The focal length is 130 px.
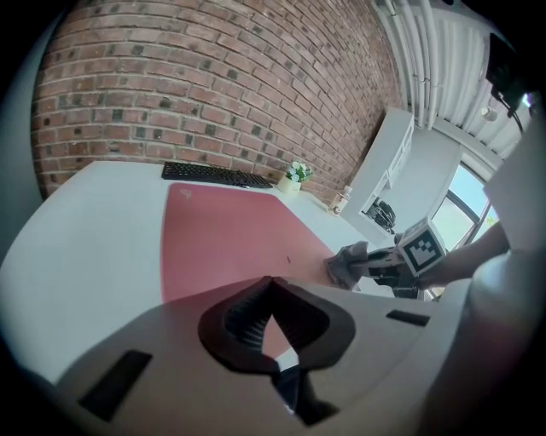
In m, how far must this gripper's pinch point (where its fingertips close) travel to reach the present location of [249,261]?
0.123

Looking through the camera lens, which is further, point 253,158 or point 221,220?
point 253,158

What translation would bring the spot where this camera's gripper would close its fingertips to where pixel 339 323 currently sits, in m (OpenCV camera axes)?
(0.023, -0.004, -0.066)

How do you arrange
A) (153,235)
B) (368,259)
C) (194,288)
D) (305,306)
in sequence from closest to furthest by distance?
(305,306), (194,288), (153,235), (368,259)

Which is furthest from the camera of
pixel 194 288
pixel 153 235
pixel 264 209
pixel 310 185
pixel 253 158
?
pixel 310 185

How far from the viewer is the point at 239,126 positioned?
0.473 metres

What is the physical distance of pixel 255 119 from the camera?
1.589 feet

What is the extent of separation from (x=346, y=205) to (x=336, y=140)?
0.700m

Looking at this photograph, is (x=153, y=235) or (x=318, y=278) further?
(x=318, y=278)

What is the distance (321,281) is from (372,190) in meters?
1.237

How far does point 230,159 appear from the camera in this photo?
0.548m

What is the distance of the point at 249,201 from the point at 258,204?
3.0 cm

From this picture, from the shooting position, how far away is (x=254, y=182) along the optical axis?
1.761 feet

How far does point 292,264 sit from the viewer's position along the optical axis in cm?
25.4

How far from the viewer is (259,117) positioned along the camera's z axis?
0.485m

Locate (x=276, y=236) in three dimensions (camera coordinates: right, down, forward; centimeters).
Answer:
(1.5, 5.3, 31.5)

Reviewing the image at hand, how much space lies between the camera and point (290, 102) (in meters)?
0.499

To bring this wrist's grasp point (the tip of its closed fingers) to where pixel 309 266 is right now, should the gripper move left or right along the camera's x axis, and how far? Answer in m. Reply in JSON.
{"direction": "right", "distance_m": 0.078}

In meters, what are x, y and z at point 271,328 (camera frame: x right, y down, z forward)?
(0.002, 0.160, 0.146)

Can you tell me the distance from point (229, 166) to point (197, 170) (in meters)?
0.182

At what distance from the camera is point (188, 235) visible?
0.682 feet

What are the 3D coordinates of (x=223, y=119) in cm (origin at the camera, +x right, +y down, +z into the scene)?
(-18.6, -38.2, 42.5)

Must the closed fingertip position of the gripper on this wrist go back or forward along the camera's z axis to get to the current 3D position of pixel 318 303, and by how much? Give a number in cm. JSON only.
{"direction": "back", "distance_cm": 5.0}

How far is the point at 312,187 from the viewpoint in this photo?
1.010m

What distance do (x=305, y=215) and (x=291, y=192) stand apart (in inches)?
7.90

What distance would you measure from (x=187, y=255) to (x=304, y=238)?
292mm

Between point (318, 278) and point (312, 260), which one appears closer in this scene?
point (318, 278)
